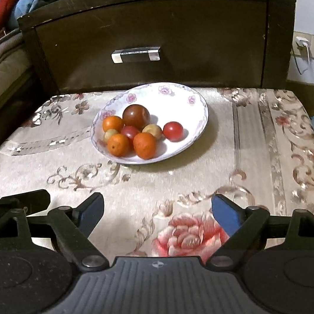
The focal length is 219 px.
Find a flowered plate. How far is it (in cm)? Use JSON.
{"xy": [187, 101], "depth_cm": 35.2}
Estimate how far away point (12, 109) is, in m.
0.42
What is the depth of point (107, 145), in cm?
29.5
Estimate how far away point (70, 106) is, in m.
0.44
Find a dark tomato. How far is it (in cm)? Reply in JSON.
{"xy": [136, 115], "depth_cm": 32.1}
